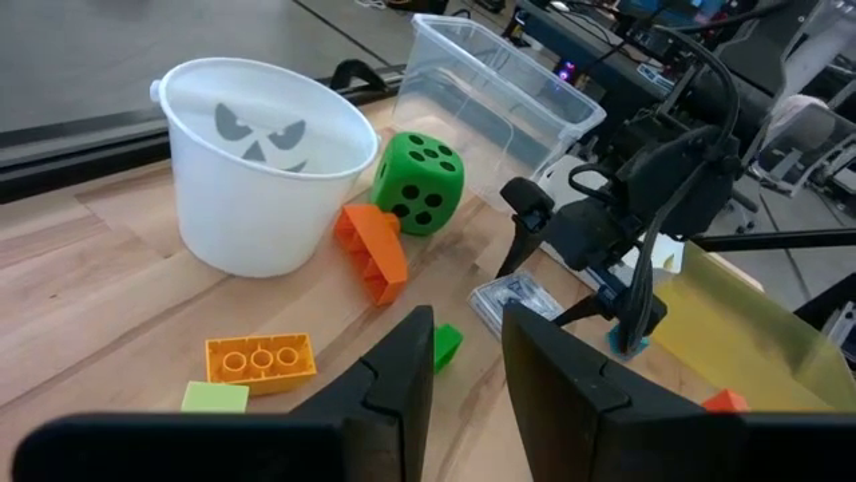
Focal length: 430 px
[request] To get the pale green block @ (209, 396) more centred, should the arm rotate the camera a bit right?
A. no
B. yes
[reply] A
[request] Seen from the camera, does reaching the pale green block @ (209, 396) from its left put the hand between the green die @ (417, 189) and the pale green block @ (209, 396)?
A. yes
B. no
[reply] B
[request] Which direction, left or right, would a camera pan that heads away from the orange block @ (265, 363)?
A. left
B. right
[reply] B
[request] To keep a tool well away from the green die @ (417, 189), on which side of the orange block @ (265, 363) should it wait, right or left in the image?
A. right
B. left
[reply] B
